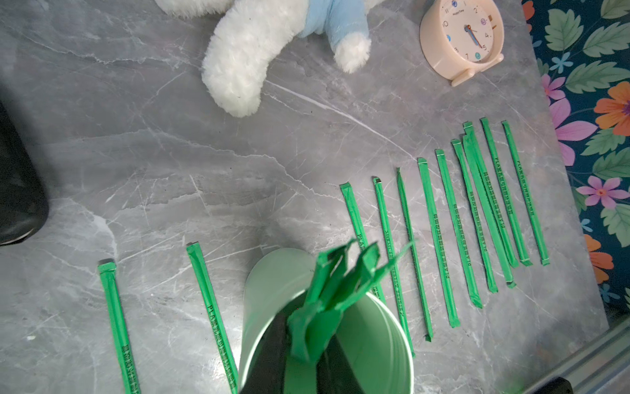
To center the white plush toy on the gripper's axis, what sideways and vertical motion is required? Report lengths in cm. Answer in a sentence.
That's 4 cm to the left and 13 cm up.
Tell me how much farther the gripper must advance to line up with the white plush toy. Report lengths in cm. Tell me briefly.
20 cm along the approach axis.
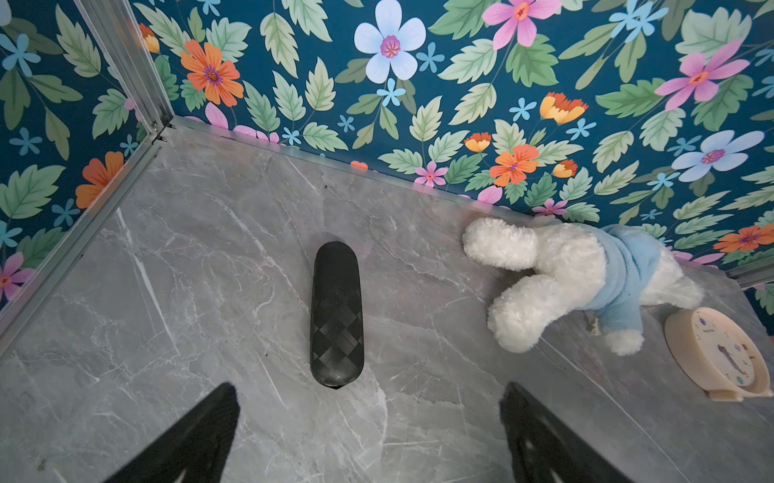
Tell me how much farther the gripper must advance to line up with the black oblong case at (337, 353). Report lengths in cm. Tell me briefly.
15 cm along the approach axis.
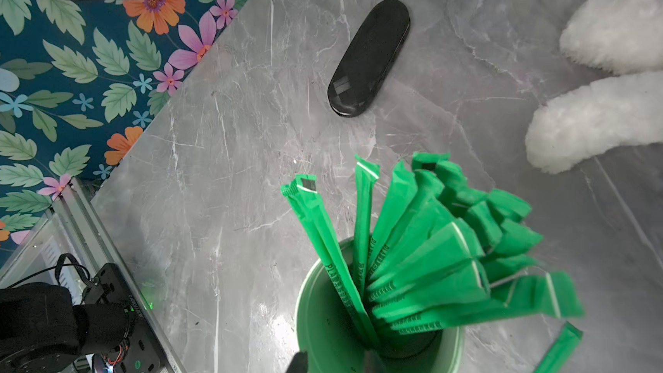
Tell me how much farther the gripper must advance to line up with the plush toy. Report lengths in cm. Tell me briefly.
22 cm along the approach axis.
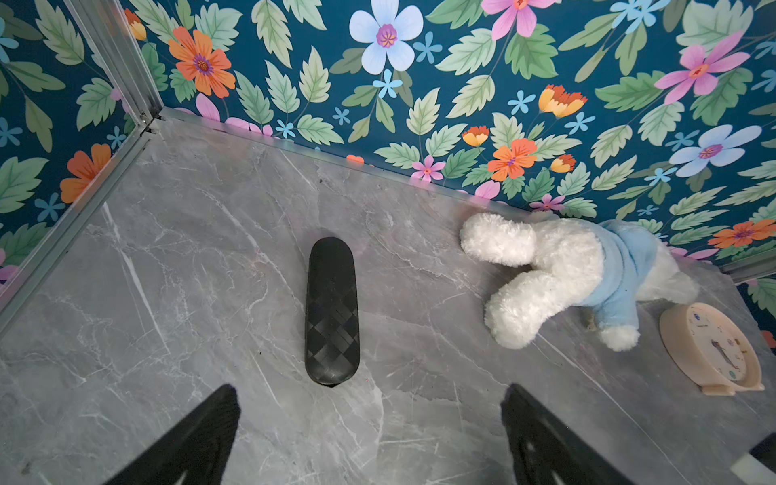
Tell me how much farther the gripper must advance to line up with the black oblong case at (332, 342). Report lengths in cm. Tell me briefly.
16 cm along the approach axis.
